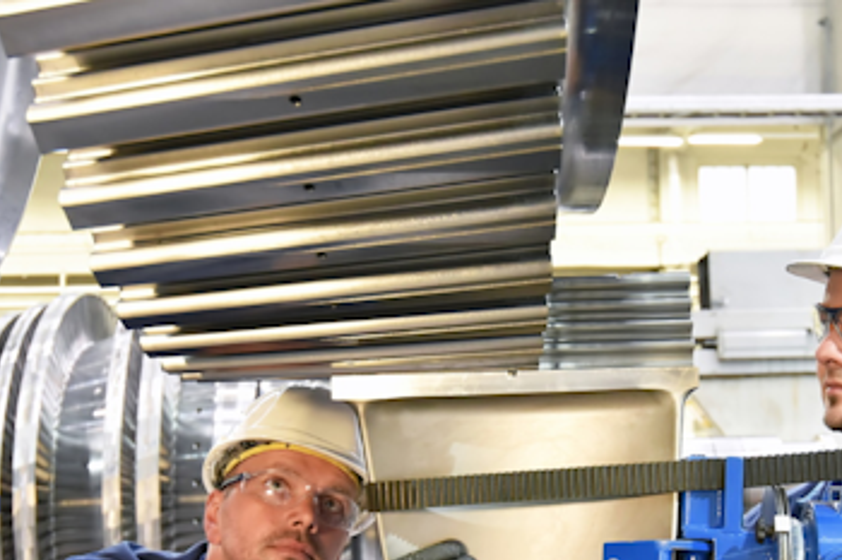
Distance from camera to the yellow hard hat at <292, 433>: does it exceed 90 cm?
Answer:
Yes
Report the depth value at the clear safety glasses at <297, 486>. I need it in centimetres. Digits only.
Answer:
194.0
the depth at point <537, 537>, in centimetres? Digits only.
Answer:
134.7
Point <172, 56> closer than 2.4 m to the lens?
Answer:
Yes
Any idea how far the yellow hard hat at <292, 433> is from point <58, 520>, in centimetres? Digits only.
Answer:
116.8
